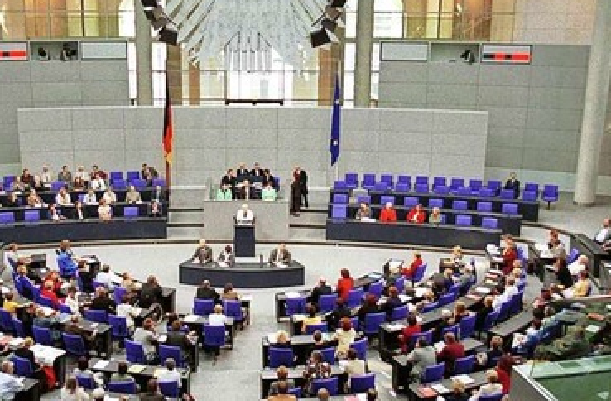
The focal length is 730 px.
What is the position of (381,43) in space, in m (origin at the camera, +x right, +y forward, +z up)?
(2.64, 25.96, 5.47)

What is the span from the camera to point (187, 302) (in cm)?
1631

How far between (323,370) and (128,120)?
15.2 m

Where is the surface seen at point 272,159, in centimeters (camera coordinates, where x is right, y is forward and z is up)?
(-113, 2467, 136)

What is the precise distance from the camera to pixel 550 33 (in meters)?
26.3

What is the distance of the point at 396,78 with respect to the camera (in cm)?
2623

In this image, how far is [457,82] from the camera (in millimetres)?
26244

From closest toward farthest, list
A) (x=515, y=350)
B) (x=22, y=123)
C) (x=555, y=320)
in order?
(x=555, y=320) < (x=515, y=350) < (x=22, y=123)

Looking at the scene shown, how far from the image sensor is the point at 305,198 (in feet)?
75.8

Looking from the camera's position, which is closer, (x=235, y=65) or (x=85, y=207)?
(x=85, y=207)

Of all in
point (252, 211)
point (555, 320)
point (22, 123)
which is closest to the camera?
point (555, 320)

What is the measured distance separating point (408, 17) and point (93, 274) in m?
15.6

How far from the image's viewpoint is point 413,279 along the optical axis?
16.7 meters

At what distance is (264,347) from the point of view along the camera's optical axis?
12.8 m

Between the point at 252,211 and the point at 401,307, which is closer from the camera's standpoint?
the point at 401,307

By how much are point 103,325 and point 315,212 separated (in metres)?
11.0

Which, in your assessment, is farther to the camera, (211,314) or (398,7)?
(398,7)

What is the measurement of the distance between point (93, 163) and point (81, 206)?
4.10 meters

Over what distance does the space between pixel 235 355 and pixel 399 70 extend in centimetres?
1529

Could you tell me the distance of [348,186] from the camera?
23672 millimetres

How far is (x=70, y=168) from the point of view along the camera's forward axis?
2413cm

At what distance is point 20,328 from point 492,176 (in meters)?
18.7

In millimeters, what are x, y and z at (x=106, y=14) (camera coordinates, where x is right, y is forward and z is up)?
(-7162, 26085, 6705)
